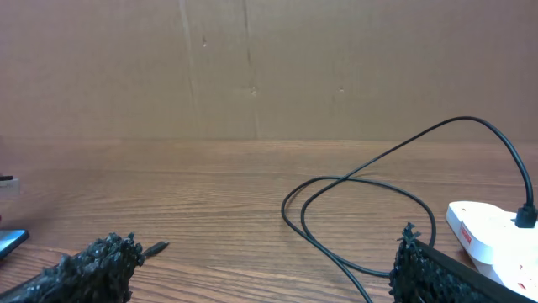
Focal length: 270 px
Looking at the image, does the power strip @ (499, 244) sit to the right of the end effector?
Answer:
yes
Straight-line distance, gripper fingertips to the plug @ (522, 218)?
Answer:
around 29 cm
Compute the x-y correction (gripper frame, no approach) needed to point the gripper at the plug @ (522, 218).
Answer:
right: 24 cm and down: 9 cm
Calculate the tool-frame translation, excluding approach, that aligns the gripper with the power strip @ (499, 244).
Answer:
right: 22 cm and down: 12 cm
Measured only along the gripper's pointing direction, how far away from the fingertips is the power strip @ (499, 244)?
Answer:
around 12 cm
